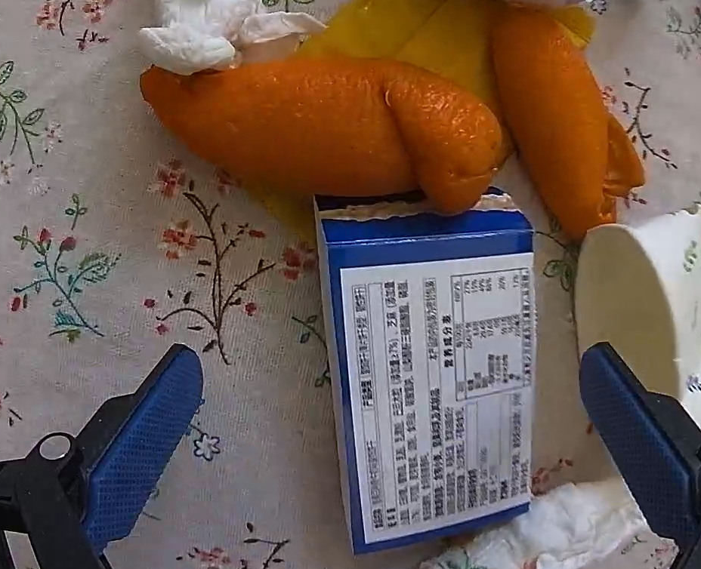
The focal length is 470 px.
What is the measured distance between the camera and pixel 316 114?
3.99 inches

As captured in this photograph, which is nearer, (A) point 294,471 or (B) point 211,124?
(B) point 211,124

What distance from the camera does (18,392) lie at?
12.1cm

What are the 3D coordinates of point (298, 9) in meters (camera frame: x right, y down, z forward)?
(-0.018, -0.086, 0.128)

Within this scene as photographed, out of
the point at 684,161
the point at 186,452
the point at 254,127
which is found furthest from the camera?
the point at 684,161

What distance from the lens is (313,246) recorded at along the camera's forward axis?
134mm

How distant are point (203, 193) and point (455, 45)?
87 millimetres

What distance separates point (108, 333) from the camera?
0.410 ft

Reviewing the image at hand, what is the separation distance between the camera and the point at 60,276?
0.122 m

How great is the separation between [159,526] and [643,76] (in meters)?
0.244

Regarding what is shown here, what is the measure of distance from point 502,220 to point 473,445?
0.206 feet

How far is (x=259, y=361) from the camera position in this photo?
5.20 inches

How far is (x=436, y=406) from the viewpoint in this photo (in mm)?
118

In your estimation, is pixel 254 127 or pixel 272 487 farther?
pixel 272 487

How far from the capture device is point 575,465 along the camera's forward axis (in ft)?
0.491

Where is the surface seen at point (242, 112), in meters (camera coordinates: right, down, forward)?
(-0.026, -0.039, 0.101)

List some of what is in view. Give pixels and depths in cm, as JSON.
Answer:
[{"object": "blue-edged carton", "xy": [432, 378], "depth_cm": 11.7}]
